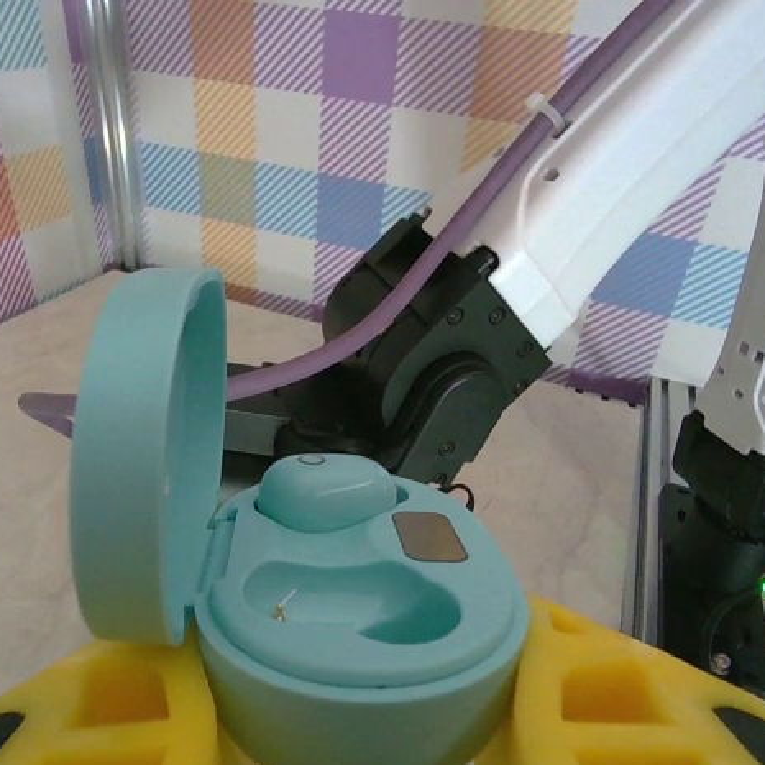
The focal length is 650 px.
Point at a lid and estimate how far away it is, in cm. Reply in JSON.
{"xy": [151, 398], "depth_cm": 5.2}
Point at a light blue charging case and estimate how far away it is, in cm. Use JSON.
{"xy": [357, 608], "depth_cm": 7.6}
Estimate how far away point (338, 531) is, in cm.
8.8
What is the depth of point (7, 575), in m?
0.445
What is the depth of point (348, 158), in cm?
77.3
